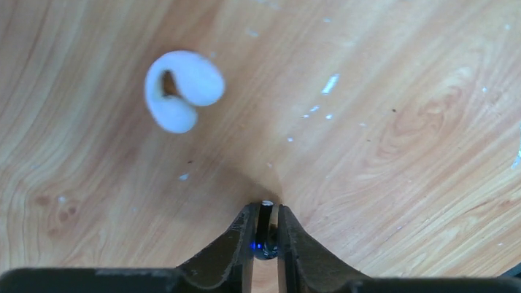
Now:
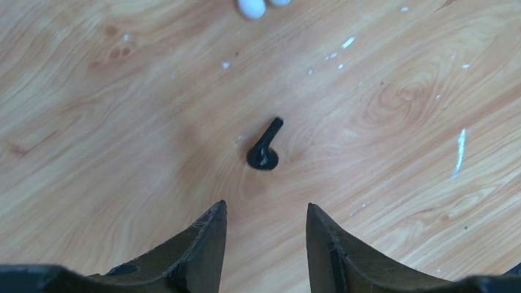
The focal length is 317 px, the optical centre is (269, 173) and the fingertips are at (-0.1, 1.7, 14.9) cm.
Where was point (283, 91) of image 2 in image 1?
[264, 173]
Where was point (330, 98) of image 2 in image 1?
[326, 155]
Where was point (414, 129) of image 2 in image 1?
[451, 139]
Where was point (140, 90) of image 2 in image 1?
[111, 232]
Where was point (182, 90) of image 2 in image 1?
[153, 216]
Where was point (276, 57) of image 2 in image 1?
[239, 144]
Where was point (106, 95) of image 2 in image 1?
[83, 248]
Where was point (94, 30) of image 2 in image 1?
[27, 207]
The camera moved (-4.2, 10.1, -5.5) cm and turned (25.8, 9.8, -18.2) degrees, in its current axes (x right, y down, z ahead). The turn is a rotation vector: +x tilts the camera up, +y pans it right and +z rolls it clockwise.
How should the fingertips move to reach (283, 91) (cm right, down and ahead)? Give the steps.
Same point in image 1: (264, 173)
Lens distortion: small
With the camera's turn undone = (264, 173) rotated by (-25.8, -9.8, 18.2) degrees = (181, 314)
Shift in y = 314 - 91 = 223 px
Pixels from centre = 314 - 173 = 141 px
Depth = (focal length * move down - pixels from centre * move ahead) / shift = (317 * 10.1 - 141 * (-5.5)) / 223 = (3201.7 - (-775.5)) / 223 = 3977.2 / 223 = 17.8 cm
Right of the camera = (x - centre x) * depth / focal length = (283 - 269) * 17.8 / 317 = 0.8 cm
Down from the camera = (y - centre y) * depth / focal length = (91 - 173) * 17.8 / 317 = -4.6 cm
Offset = (right, down, depth) - fingertips = (0.8, -4.6, 17.8) - (-0.1, 1.7, 14.9) = (0.9, -6.3, 2.9) cm
Is that point where the fingertips would close? no
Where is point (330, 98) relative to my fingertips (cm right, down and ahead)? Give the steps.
Same point in image 1: (326, 155)
Lens distortion: small
With the camera's turn undone = (326, 155) rotated by (-25.8, -9.8, 18.2) degrees = (253, 313)
Shift in y = 313 - 98 = 215 px
Pixels from centre = 313 - 173 = 140 px
Depth = (focal length * move down - pixels from centre * move ahead) / shift = (317 * 10.1 - 140 * (-5.5)) / 215 = (3201.7 - (-770)) / 215 = 3971.7 / 215 = 18.5 cm
Right of the camera = (x - centre x) * depth / focal length = (330 - 269) * 18.5 / 317 = 3.6 cm
Down from the camera = (y - centre y) * depth / focal length = (98 - 173) * 18.5 / 317 = -4.4 cm
Offset = (right, down, depth) - fingertips = (3.6, -4.4, 18.5) - (-0.1, 1.7, 14.9) = (3.7, -6.1, 3.6) cm
Is that point where the fingertips would close? no
